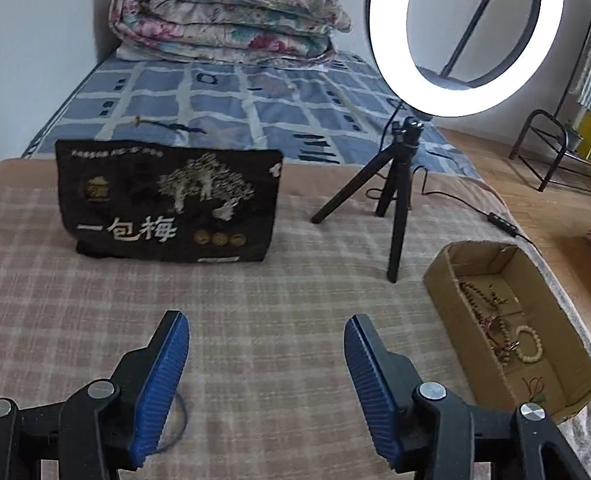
Say how far pixel (x=527, y=120) is from pixel (x=67, y=1). (in inches)
Around 85.3 inches, point to point.
quick check: pixel (x=363, y=281) or pixel (x=111, y=258) closer to cam?
Should be pixel (x=111, y=258).
I want to know how far pixel (x=359, y=288) is from the camera. (in inches)
Maybe 17.0 inches.
What's the range from the camera to pixel (x=67, y=1)? (in inches)
About 22.3 inches from the camera.
How far does the camera sit from pixel (x=227, y=138)? (in inches)
Depth: 25.5 inches.
